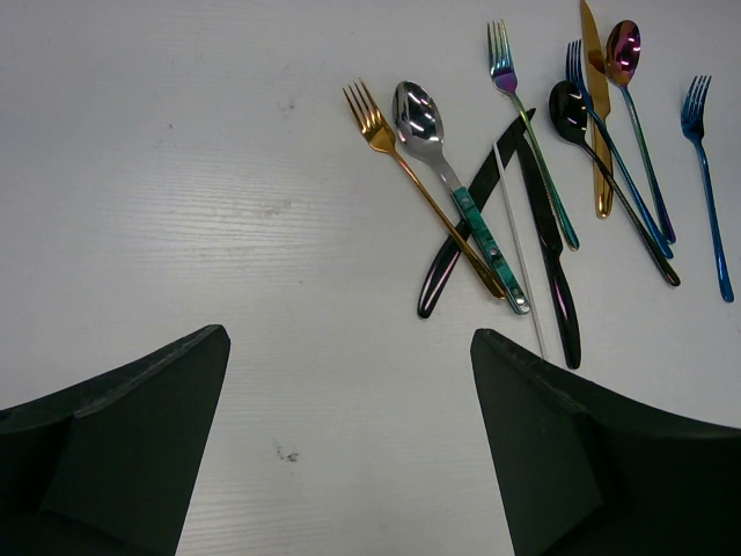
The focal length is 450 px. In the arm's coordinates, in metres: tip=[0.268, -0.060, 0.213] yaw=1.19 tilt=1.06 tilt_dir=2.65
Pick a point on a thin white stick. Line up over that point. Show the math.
Thin white stick: pixel (538, 330)
Spot straight below the gripper: (308, 351)
Gap right in the picture ≈ 0.189 m
Gap up in the picture ≈ 0.020 m
Picture right, in the arm's axes = (cos(yaw), sin(yaw)) = (cos(1.19), sin(1.19)) = (0.372, 0.928)
Picture up, in the arm's axes = (-sin(yaw), cos(yaw)) = (-0.928, 0.372)
Move = gap right × picture right + gap up × picture up = 0.189 × (0.372, 0.928) + 0.020 × (-0.928, 0.372) = (0.052, 0.183) m
Goal = tip + move = (0.268, -0.060) + (0.052, 0.183) = (0.320, 0.123) m
Length of the move = √(0.052² + 0.183²) = 0.190 m
Lined up before the move (within 0.02 m)? 0.190 ≥ 0.02, so no
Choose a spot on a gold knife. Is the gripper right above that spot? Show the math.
Gold knife: pixel (593, 46)
Spot straight below the gripper: (308, 351)
Gap right in the picture ≈ 0.256 m
Gap up in the picture ≈ 0.284 m
Picture right, in the arm's axes = (cos(yaw), sin(yaw)) = (cos(1.19), sin(1.19)) = (0.372, 0.928)
Picture up, in the arm's axes = (-sin(yaw), cos(yaw)) = (-0.928, 0.372)
Move = gap right × picture right + gap up × picture up = 0.256 × (0.372, 0.928) + 0.284 × (-0.928, 0.372) = (-0.168, 0.343) m
Goal = tip + move = (0.268, -0.060) + (-0.168, 0.343) = (0.100, 0.283) m
Length of the move = √((-0.168)² + 0.343²) = 0.382 m
Lined up (within 0.02 m)? 0.382 ≥ 0.02, so no
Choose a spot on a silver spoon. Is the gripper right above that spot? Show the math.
Silver spoon: pixel (418, 121)
Spot straight below the gripper: (308, 351)
Gap right in the picture ≈ 0.080 m
Gap up in the picture ≈ 0.182 m
Picture right, in the arm's axes = (cos(yaw), sin(yaw)) = (cos(1.19), sin(1.19)) = (0.372, 0.928)
Picture up, in the arm's axes = (-sin(yaw), cos(yaw)) = (-0.928, 0.372)
Move = gap right × picture right + gap up × picture up = 0.080 × (0.372, 0.928) + 0.182 × (-0.928, 0.372) = (-0.139, 0.142) m
Goal = tip + move = (0.268, -0.060) + (-0.139, 0.142) = (0.129, 0.082) m
Length of the move = √((-0.139)² + 0.142²) = 0.199 m
Lined up (within 0.02 m)? 0.199 ≥ 0.02, so no
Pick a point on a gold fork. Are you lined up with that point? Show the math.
Gold fork: pixel (374, 126)
Spot straight below the gripper: (308, 351)
Gap right in the picture ≈ 0.048 m
Gap up in the picture ≈ 0.182 m
Picture right, in the arm's axes = (cos(yaw), sin(yaw)) = (cos(1.19), sin(1.19)) = (0.372, 0.928)
Picture up, in the arm's axes = (-sin(yaw), cos(yaw)) = (-0.928, 0.372)
Move = gap right × picture right + gap up × picture up = 0.048 × (0.372, 0.928) + 0.182 × (-0.928, 0.372) = (-0.151, 0.112) m
Goal = tip + move = (0.268, -0.060) + (-0.151, 0.112) = (0.117, 0.052) m
Length of the move = √((-0.151)² + 0.112²) = 0.188 m
Lined up (within 0.02 m)? 0.188 ≥ 0.02, so no
